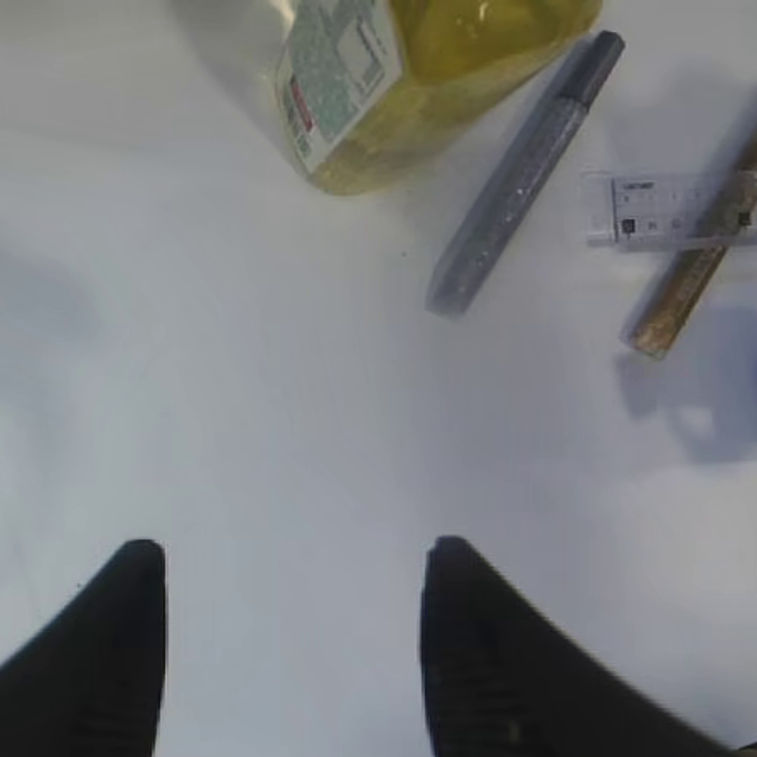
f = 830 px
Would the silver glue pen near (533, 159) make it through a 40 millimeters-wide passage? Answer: Yep.
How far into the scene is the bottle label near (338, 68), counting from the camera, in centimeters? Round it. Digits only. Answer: 24
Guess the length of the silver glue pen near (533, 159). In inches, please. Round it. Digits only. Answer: 5
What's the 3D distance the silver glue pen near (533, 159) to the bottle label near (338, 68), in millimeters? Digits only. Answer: 123
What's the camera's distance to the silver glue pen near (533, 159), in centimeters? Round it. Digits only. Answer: 33
